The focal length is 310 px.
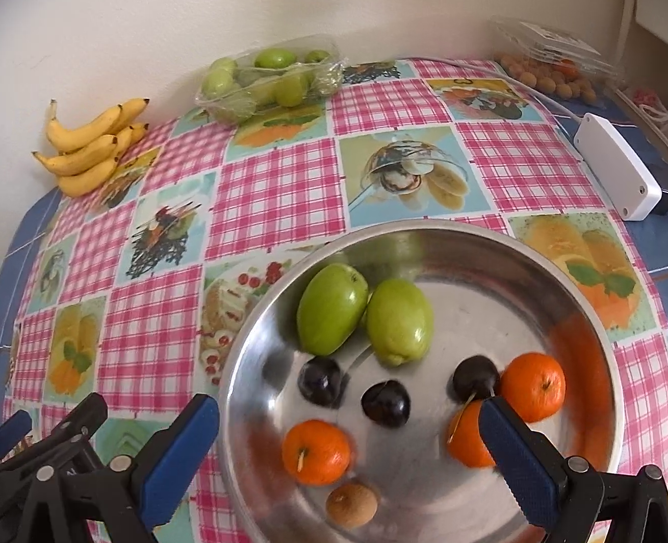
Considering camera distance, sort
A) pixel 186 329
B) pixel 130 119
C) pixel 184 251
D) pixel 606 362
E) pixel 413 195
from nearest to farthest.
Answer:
pixel 606 362 → pixel 186 329 → pixel 413 195 → pixel 184 251 → pixel 130 119

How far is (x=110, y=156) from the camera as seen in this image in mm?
382

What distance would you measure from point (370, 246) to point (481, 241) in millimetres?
71

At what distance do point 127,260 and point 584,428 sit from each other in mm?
419

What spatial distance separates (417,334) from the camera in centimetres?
16.0

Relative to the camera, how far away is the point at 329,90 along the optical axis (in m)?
0.334

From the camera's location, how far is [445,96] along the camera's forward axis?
317 millimetres

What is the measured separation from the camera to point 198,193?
30.5 cm

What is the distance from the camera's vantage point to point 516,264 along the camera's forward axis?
0.174 m

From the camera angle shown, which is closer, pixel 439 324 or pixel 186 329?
pixel 439 324

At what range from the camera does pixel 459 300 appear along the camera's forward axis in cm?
19.3

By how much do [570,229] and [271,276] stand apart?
247mm

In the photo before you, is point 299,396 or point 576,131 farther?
point 576,131

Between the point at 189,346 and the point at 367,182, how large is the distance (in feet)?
0.650

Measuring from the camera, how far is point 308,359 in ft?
0.634

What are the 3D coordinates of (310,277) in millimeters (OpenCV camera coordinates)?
(-15, 4, 193)

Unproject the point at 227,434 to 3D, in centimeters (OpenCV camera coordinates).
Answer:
(-6.0, 8.8, 14.9)

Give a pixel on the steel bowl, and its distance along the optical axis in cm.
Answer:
(591,313), 14.0 cm
